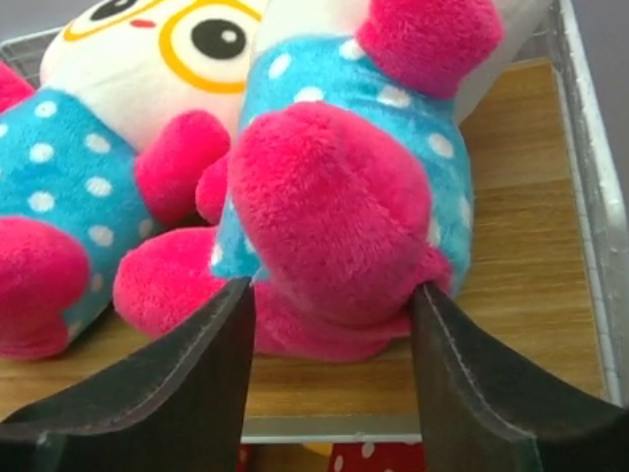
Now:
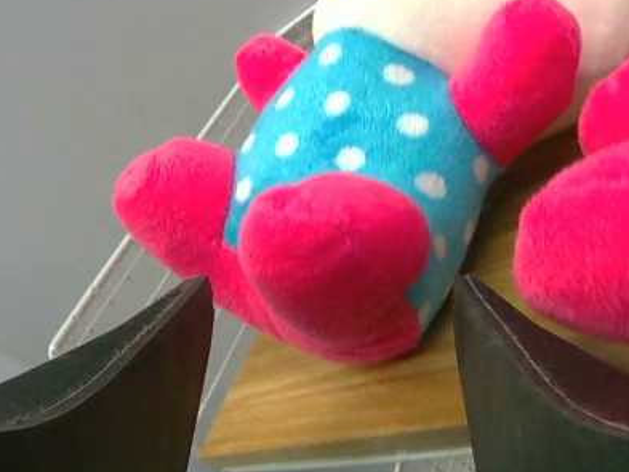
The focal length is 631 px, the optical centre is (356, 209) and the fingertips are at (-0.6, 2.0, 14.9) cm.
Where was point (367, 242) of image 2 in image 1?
[34, 279]
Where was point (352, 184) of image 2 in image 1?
[35, 232]
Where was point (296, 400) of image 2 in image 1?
out of view
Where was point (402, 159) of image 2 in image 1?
[83, 211]
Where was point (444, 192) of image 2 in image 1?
[110, 242]
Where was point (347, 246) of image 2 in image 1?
[18, 280]
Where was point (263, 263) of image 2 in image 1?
out of view
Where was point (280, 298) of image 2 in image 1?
out of view
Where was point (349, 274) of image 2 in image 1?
[15, 299]
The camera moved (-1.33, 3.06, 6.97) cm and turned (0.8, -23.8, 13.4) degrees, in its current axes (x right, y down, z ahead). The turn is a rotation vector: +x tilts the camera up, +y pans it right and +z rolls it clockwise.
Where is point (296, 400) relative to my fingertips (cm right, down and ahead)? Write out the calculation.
Same point in image 1: out of view, so can't triangulate
Depth ≈ 20.7 cm
Right of the camera = (x - centre x) × depth / focal length = (296 - 356) × 20.7 / 631 = -2.0 cm
Down from the camera = (y - centre y) × depth / focal length = (400 - 209) × 20.7 / 631 = 6.3 cm
From the fingertips = (right, down, depth) - fingertips = (-2.0, 6.3, 20.7) - (-0.6, 2.0, 14.9) = (-1.4, 4.3, 5.8) cm
Between the fingers? no
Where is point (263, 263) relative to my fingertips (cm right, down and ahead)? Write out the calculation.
Same point in image 1: out of view, so can't triangulate
Depth ≈ 14.1 cm
Right of the camera = (x - centre x) × depth / focal length = (263 - 356) × 14.1 / 631 = -2.1 cm
Down from the camera = (y - centre y) × depth / focal length = (263 - 209) × 14.1 / 631 = 1.2 cm
From the fingertips = (right, down, depth) - fingertips = (-2.1, 1.2, 14.1) - (-0.6, 2.0, 14.9) = (-1.5, -0.8, -0.8) cm
Between the fingers? maybe
